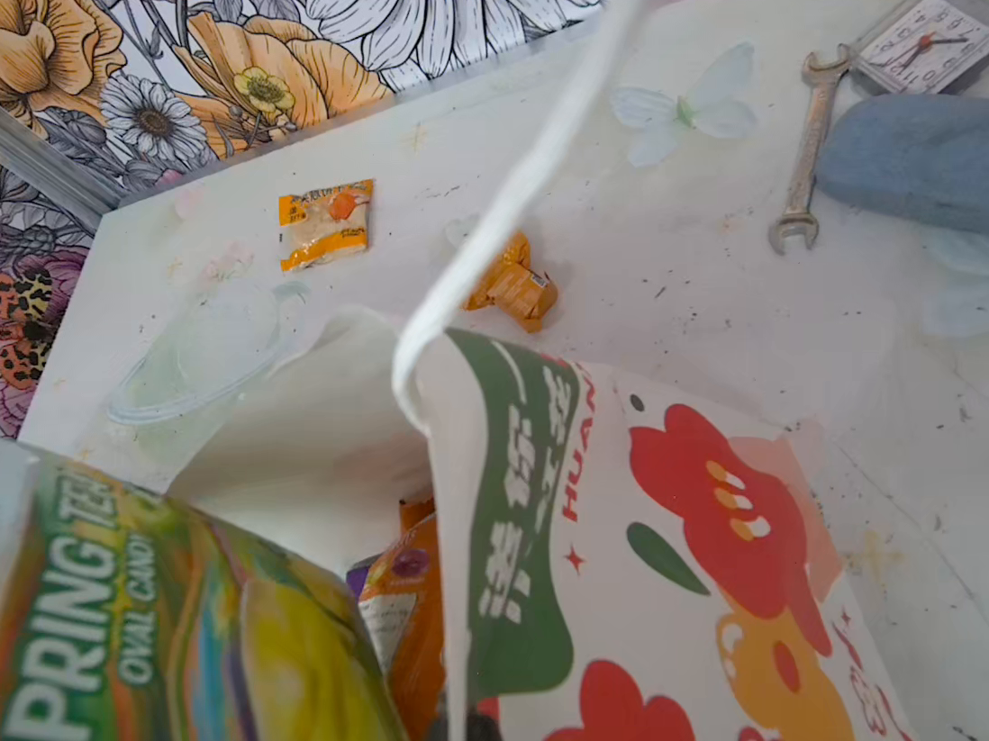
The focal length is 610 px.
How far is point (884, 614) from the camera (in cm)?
29.0
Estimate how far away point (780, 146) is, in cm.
40.4
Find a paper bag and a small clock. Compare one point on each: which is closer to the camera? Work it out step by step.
Paper bag: at (624, 709), depth ≈ 11.7 cm
Small clock: at (930, 45), depth ≈ 35.6 cm
Depths: 11.7 < 35.6
Answer: paper bag
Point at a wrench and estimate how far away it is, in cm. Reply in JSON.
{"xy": [822, 75], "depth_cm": 40.6}
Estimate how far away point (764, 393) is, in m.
0.35
